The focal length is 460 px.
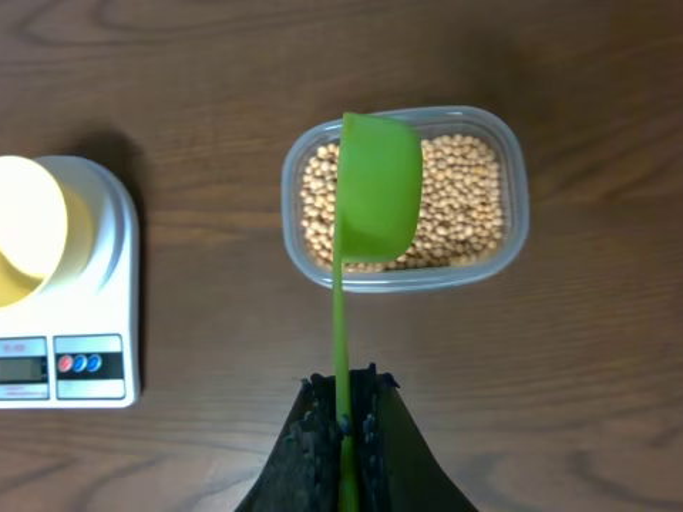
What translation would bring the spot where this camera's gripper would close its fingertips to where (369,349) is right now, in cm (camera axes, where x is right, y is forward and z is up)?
(2.4, 27.2, -4.0)

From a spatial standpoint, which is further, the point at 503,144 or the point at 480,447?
the point at 480,447

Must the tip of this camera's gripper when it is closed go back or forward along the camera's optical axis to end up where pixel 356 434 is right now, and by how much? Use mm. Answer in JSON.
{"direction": "back", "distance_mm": 19}

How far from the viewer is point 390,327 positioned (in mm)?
366

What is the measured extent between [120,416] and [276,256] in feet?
0.64

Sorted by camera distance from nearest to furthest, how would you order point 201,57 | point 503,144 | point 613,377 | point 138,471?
point 503,144
point 613,377
point 138,471
point 201,57

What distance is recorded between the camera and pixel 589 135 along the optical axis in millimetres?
360

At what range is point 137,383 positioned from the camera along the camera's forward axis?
1.269 ft

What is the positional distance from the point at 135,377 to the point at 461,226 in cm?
29.1

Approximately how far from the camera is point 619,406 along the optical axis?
13.07 inches

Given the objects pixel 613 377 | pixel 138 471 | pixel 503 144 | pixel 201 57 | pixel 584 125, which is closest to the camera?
pixel 503 144

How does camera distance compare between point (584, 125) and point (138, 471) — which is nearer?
point (584, 125)

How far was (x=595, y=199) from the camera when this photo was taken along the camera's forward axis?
353mm

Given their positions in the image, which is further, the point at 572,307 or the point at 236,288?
the point at 236,288

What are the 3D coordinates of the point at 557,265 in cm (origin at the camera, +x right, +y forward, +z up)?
(16.3, 35.1, -0.7)

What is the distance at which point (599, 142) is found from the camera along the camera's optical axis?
35.8 cm

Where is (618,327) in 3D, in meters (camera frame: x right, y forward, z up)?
(0.202, 0.339, -0.052)

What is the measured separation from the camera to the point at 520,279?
1.163 ft

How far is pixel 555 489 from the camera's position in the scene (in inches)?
13.07

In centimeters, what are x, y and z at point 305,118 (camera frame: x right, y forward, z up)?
(-3.2, 40.2, 12.0)

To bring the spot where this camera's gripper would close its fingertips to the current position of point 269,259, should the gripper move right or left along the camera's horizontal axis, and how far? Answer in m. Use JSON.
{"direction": "left", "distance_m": 0.059}

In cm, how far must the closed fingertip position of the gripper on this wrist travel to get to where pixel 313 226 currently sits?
23.2

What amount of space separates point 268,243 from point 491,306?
0.19 m

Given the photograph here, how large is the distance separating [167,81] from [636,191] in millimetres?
413

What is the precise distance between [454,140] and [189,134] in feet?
0.79

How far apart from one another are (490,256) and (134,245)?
0.29 meters

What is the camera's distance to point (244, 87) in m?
0.42
